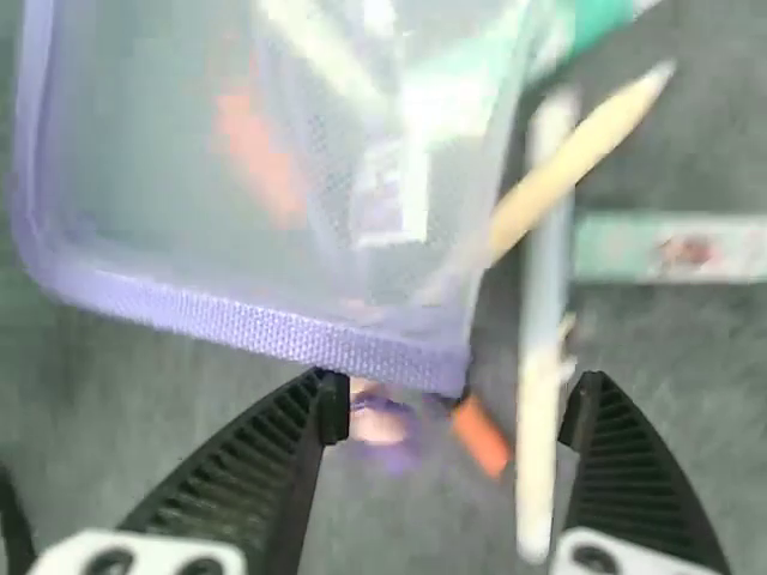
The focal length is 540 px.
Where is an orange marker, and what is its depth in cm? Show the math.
Pixel: (481, 439)
Edge pixels: (459, 404), (503, 468)
Size in the image = √((503 - 459)² + (468 - 404)²) = 78 px
Physical size ≈ 2.6 cm
Depth = focal length × physical size / size in the image = 540 × 2.6 / 78 = 18.0 cm
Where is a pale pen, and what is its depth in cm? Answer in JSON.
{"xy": [541, 358], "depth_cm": 16.2}
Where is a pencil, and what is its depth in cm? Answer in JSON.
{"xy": [575, 144], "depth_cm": 14.5}
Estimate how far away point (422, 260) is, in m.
0.155
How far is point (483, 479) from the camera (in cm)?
17.9
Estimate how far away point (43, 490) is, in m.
0.186
